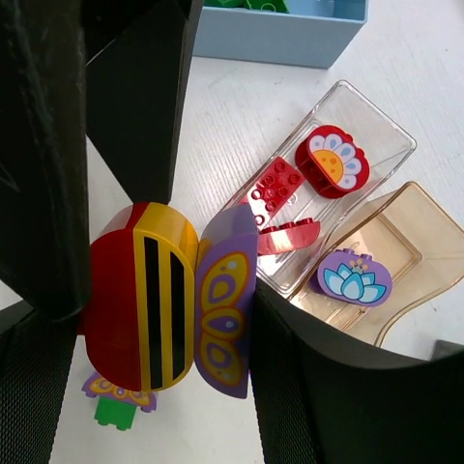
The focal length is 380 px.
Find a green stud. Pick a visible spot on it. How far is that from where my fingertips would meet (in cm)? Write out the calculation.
Where the fingertips would meet: at (162, 280), depth: about 14.9 cm
Green stud: at (112, 411), depth: about 30.7 cm
Ahead = object depth - fingertip depth = 30.7 - 14.9 = 15.8 cm
Right of the fingertips: about -4.7 cm
Down from the fingertips: about 12.5 cm
Straight-line distance = sqrt(ahead^2 + right^2 + down^2) = sqrt(15.8^2 + (-4.7)^2 + 12.5^2) = 20.7 cm
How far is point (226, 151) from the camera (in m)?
0.36
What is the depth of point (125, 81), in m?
0.12
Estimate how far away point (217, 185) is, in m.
0.35
